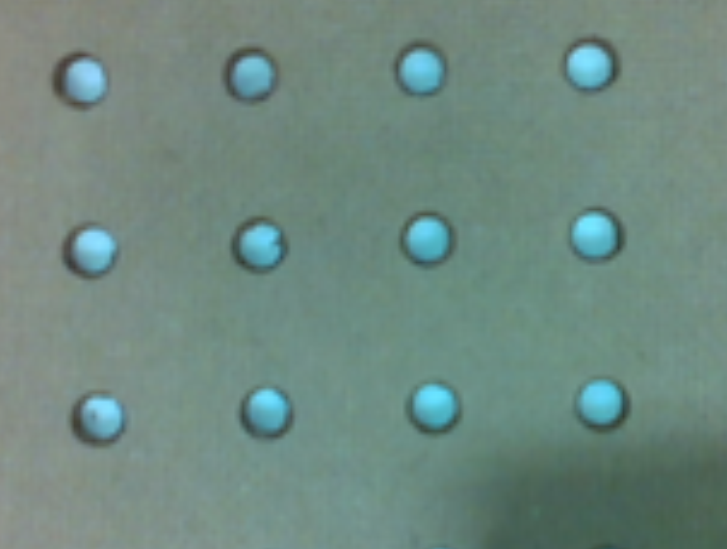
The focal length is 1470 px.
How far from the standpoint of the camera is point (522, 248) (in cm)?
21.9

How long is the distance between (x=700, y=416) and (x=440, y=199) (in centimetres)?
5.1

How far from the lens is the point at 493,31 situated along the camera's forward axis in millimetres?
220

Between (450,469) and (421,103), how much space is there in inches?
2.16

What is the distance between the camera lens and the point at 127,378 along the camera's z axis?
0.225 metres

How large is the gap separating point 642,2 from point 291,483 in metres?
0.089

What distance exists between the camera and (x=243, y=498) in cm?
22.3

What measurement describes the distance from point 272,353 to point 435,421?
0.087 feet

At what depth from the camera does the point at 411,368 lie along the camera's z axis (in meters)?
0.221

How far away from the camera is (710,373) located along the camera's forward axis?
216mm

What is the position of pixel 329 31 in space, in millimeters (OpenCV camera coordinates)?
(-5, -36, 222)

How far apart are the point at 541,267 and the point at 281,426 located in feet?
0.151

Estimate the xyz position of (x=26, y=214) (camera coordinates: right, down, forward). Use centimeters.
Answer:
(-5.0, -0.9, 22.6)

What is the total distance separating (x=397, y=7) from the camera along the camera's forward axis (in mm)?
221

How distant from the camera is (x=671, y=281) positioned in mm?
217

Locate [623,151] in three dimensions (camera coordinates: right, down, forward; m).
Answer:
(0.039, -0.018, 0.218)

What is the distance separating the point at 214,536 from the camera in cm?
22.3
